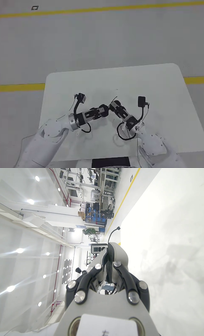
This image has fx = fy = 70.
### So how far away from us is point 140,222 in this picture, in metres?
0.38 meters

### i need the depth for point 98,220
Answer in metres.
4.40 meters

### how far behind point 104,176, depth-wise, is point 30,275, in metres?
1.01 meters

### So how far away from us is point 71,177 in this picture, in metres?
3.30 meters

### distance from camera to point 113,252, in metres?
0.10 meters

### Please estimate how far point 71,177 lies from point 30,196. Answer in metres.
2.33 meters

### what depth is point 30,196 at
Answer in metres.
3.56 meters

### Please give distance of point 104,176 from point 30,275. Answer in metres.
6.04 meters

